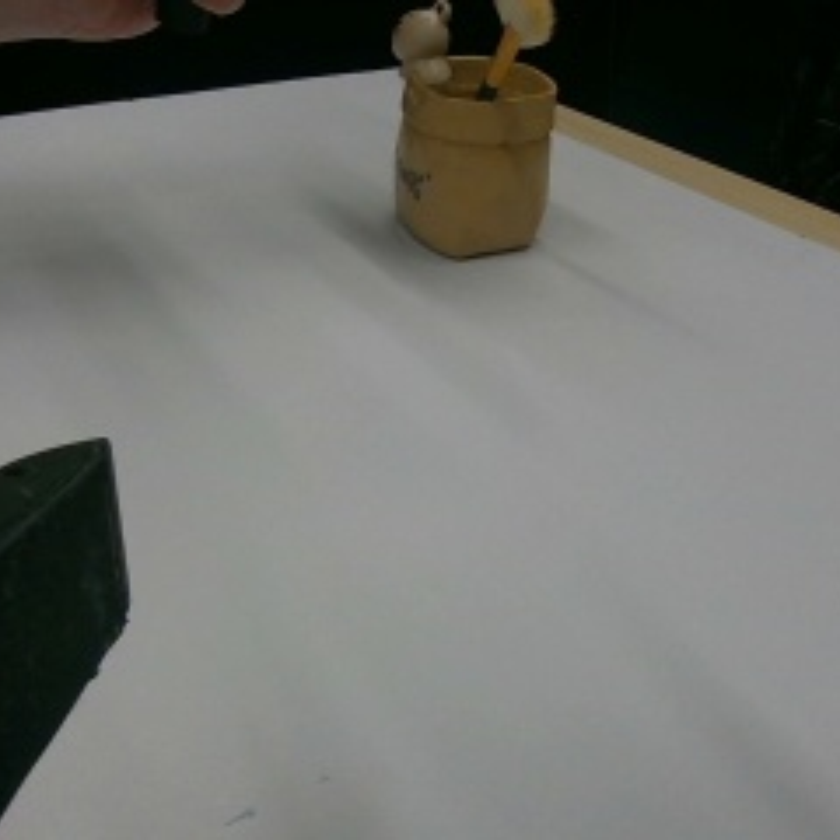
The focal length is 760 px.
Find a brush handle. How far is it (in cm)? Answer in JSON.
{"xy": [502, 61], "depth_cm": 34.9}
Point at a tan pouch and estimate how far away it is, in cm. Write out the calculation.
Pixel: (470, 145)
Endpoints: (397, 151), (546, 164)
Size in the image = sqrt((546 - 397)**2 + (164 - 151)**2) = 150 px
Physical size ~ 7.2 cm
Depth = focal length * physical size / size in the image = 760 * 7.2 / 150 = 36.5 cm
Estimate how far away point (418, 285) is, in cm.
35.4
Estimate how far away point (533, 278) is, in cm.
36.1
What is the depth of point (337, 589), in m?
0.211
